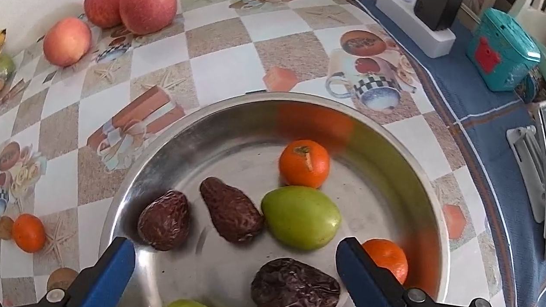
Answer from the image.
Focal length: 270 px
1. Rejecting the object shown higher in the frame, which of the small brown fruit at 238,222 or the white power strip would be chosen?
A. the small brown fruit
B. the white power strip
A
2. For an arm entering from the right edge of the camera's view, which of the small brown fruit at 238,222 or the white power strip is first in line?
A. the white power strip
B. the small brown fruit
A
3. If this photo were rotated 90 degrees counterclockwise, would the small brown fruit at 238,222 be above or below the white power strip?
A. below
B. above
A
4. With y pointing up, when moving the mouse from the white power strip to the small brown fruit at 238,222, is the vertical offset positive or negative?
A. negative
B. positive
A
